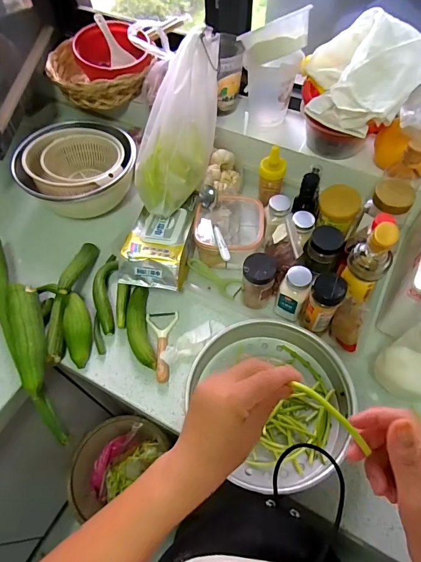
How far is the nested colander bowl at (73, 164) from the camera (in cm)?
83.9
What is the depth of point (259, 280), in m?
0.653
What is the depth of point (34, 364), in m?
0.596
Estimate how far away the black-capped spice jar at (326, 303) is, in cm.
62.4
